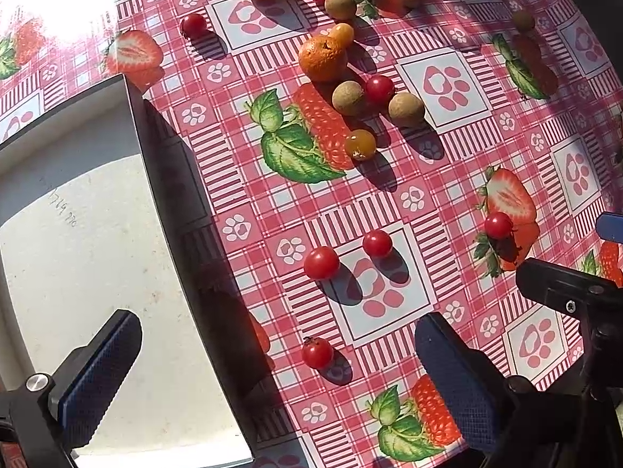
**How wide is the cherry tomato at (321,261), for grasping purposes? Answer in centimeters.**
2.3 centimeters.

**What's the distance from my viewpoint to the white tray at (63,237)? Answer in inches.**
8.9 inches.

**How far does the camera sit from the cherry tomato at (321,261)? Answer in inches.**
8.2 inches.

